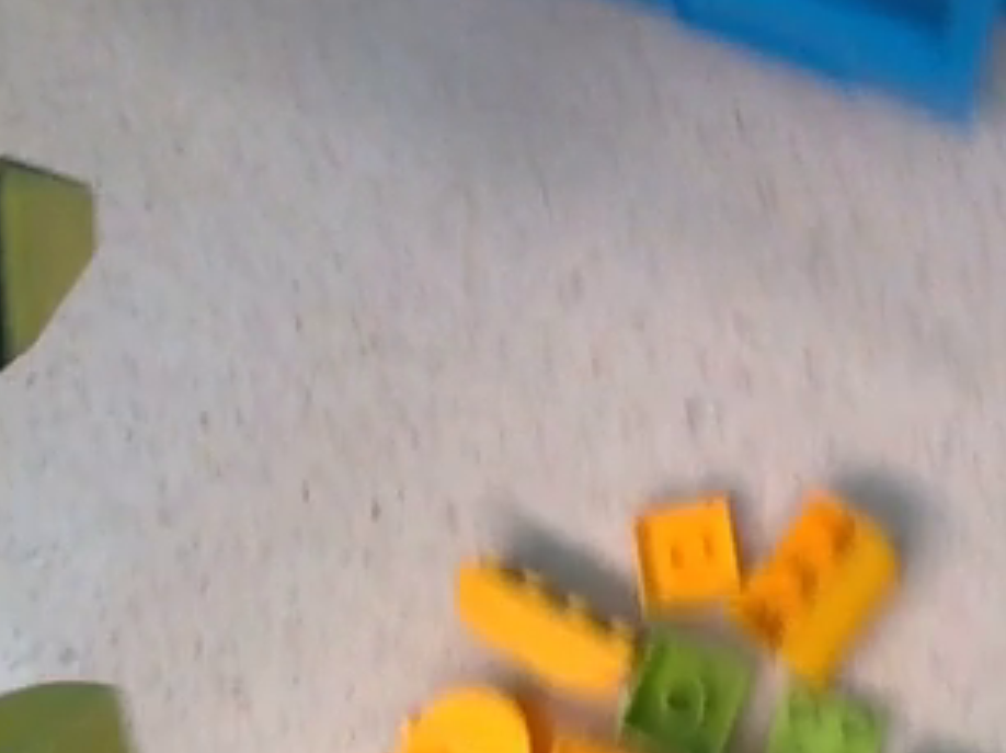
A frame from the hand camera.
**Vertical direction only, in the image: which way is the green lego seen at (688,698) from the orange lego seen at (826,580), up or down?**
down

**Looking at the gripper camera image, is the orange lego seen at (826,580) narrower than 0.85 inches?**
No

**To be horizontally centred in the wrist-camera photo, does the orange lego seen at (826,580) need to move right or left?**
left

